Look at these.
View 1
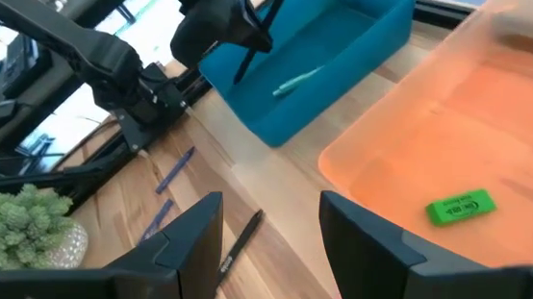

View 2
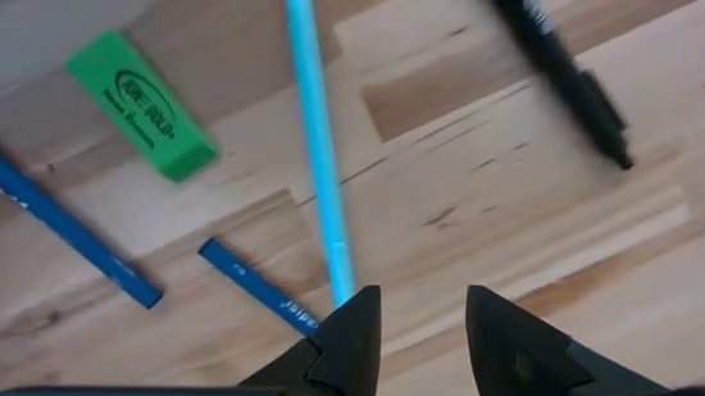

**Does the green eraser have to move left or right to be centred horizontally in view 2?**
right

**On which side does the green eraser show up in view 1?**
right

